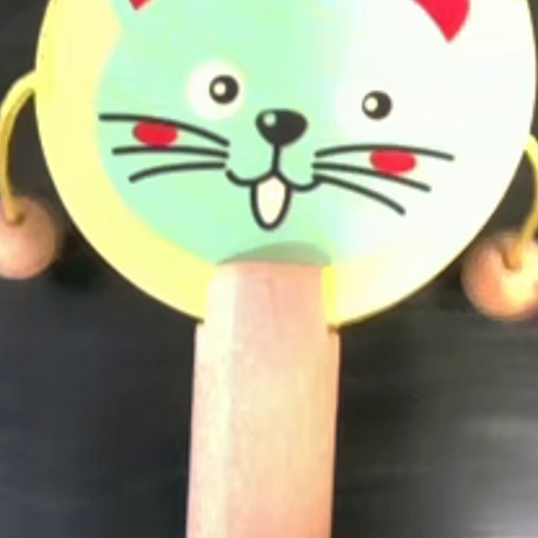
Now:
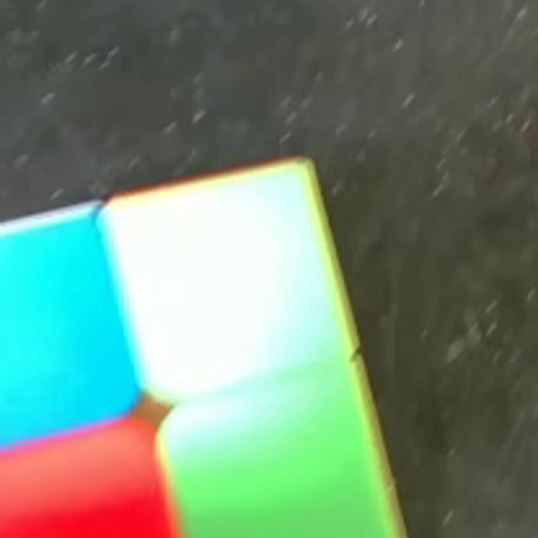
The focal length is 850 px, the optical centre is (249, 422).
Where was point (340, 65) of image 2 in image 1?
out of view
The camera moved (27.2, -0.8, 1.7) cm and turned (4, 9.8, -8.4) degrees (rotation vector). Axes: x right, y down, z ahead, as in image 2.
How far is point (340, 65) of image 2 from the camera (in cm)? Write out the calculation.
In image 1: out of view, so can't triangulate
Estimated depth ≈ 15.7 cm
